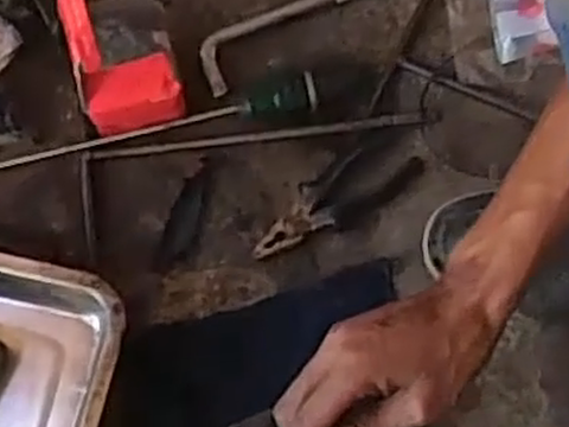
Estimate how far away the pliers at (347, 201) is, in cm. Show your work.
Edge pixels: (252, 250), (401, 139)
Actual span across the view ≈ 15.1 cm
Span in pixels = sqrt((401 - 252)^2 + (250 - 139)^2) = 186 px
Focal length ≈ 900 px
Distance = focal length * actual span / span in pixels = 900 * 15.1 / 186 = 73.1 cm
